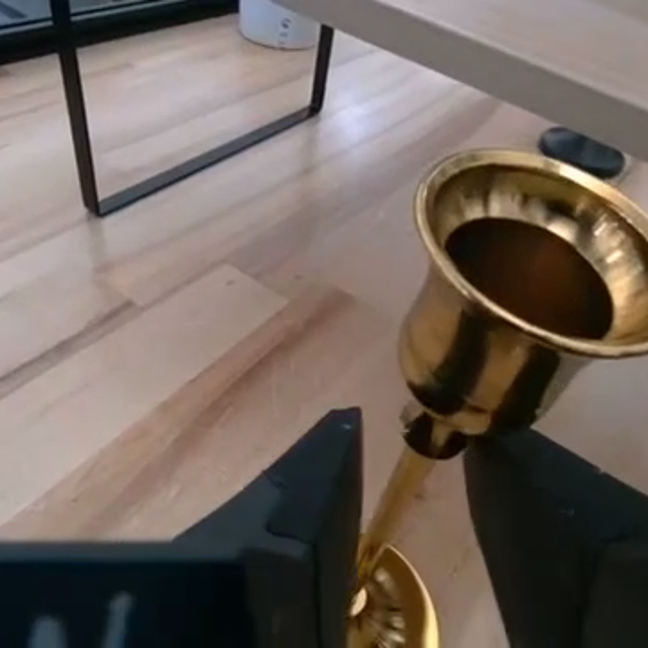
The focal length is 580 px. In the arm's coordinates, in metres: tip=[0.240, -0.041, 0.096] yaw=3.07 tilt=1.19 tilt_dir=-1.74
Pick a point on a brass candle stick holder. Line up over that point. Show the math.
Brass candle stick holder: pixel (557, 288)
Going straight down, the gripper lands at: (416, 431)
Error right in the picture ~ 0.009 m
Error up in the picture ~ -0.002 m
Picture right, in the arm's axes = (cos(yaw), sin(yaw)) = (cos(3.07), sin(3.07)) = (-0.997, 0.072)
Picture up, in the arm's axes = (-sin(yaw), cos(yaw)) = (-0.072, -0.997)
Move = error right * picture right + error up * picture up = 0.009 * (-0.997, 0.072) + (-0.002) * (-0.072, -0.997) = (-0.009, 0.003) m
Goal = tip + move = (0.240, -0.041) + (-0.009, 0.003) = (0.231, -0.038) m
Distance to move = sqrt((-0.009)**2 + 0.003**2) = 0.009 m
Lined up already (within 0.02 m)? 0.009 < 0.02, so yes
